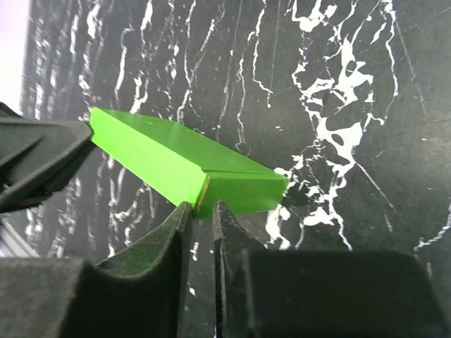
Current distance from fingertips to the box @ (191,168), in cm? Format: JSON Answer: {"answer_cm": 2.0}
